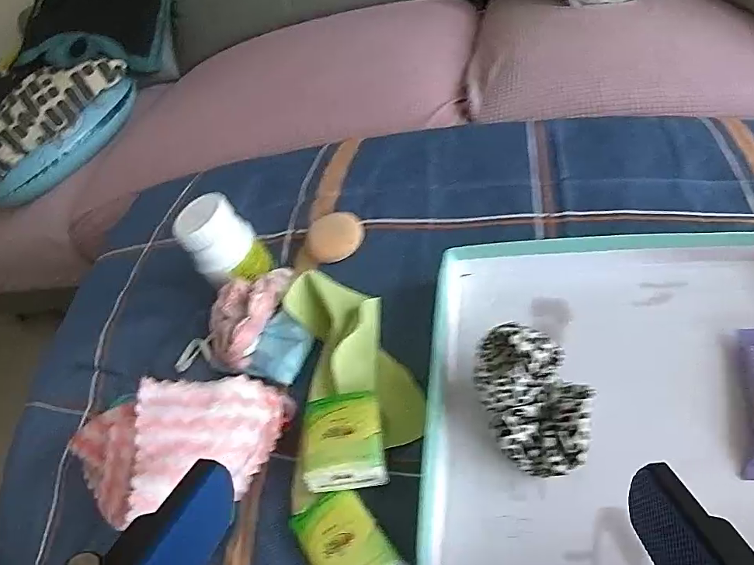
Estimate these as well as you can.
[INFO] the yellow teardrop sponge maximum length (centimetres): not in frame
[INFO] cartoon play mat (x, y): not visible
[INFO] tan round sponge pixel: [332, 233]
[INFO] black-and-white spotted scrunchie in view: yep
